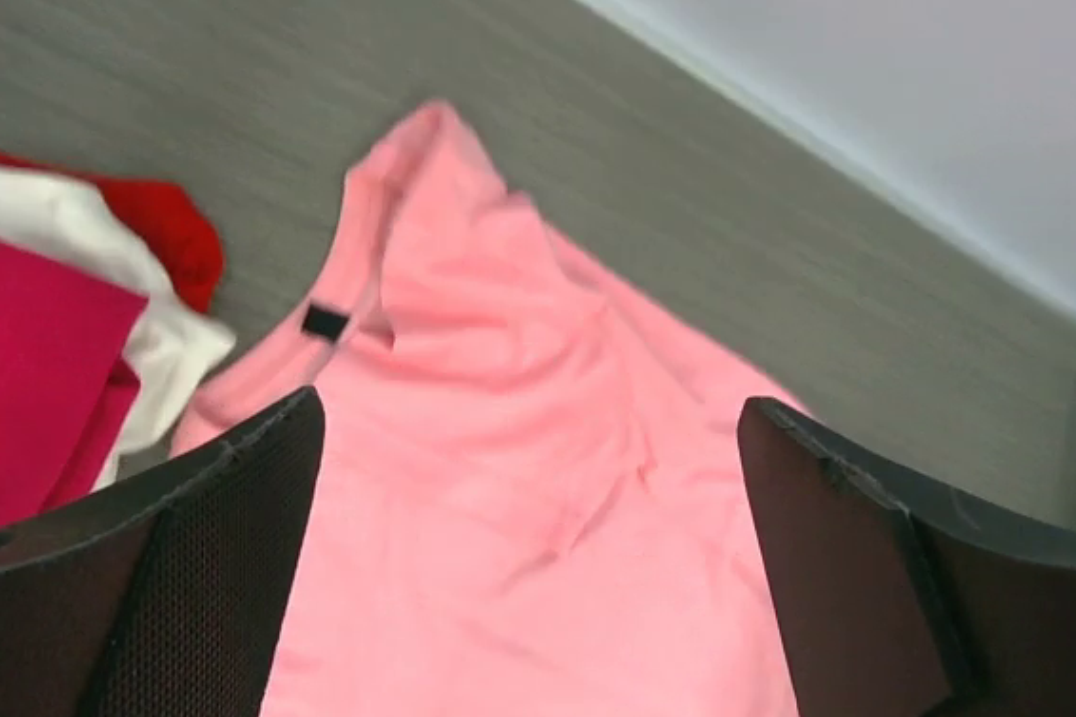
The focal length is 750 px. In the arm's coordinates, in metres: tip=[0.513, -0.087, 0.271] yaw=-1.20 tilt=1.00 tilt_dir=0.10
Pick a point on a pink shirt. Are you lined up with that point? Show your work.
Pink shirt: at (516, 503)
Spot straight below the gripper: (352, 384)
Offset right in the picture ≈ 0.090 m
Offset up in the picture ≈ -0.065 m
Picture right, in the arm's axes = (cos(yaw), sin(yaw)) = (cos(-1.20), sin(-1.20)) = (0.362, -0.932)
Picture up, in the arm's axes = (-sin(yaw), cos(yaw)) = (0.932, 0.362)
Move = offset right × picture right + offset up × picture up = 0.090 × (0.362, -0.932) + (-0.065) × (0.932, 0.362) = (-0.028, -0.107) m
Target = tip + move = (0.513, -0.087) + (-0.028, -0.107) = (0.485, -0.194) m
Length of the move = √((-0.028)² + (-0.107)²) = 0.111 m
Lined up (within 0.02 m)? 0.111 ≥ 0.02, so no
